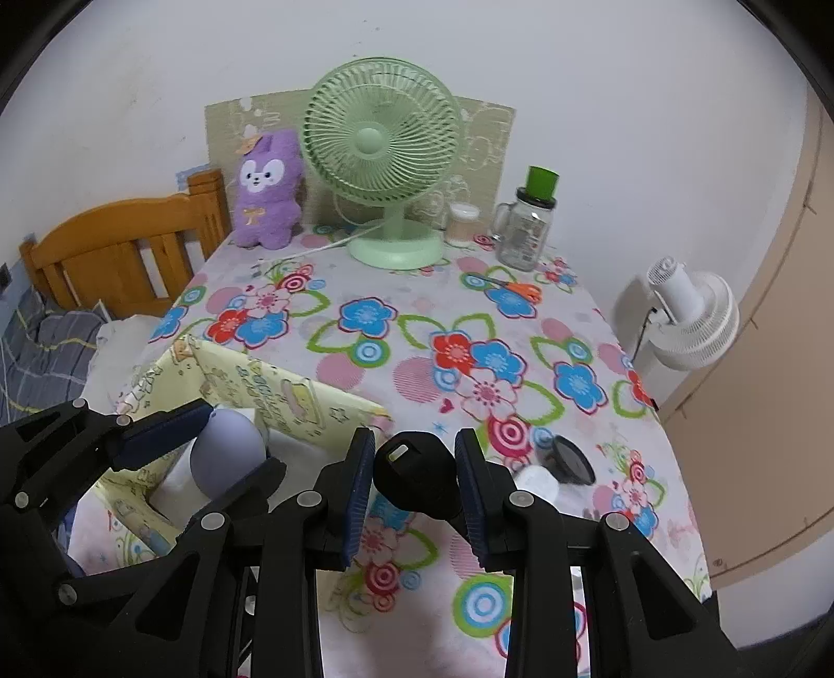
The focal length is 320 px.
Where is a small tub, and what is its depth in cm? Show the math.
Location: (463, 225)
Edges: (446, 222), (478, 227)
Apparent size = sqrt((478 - 446)^2 + (227 - 222)^2) = 32 px
Real size: about 6.0 cm
Distance from the camera = focal length * real size / apparent size = 320 * 6.0 / 32 = 60.0 cm
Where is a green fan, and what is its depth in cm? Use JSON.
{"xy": [383, 141], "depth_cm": 32.2}
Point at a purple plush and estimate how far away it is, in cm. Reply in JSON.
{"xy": [269, 191], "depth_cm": 46.1}
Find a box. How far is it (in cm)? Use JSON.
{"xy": [292, 386], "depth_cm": 21.9}
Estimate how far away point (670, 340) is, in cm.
61.1
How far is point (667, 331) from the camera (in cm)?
62.4
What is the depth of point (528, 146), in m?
0.51
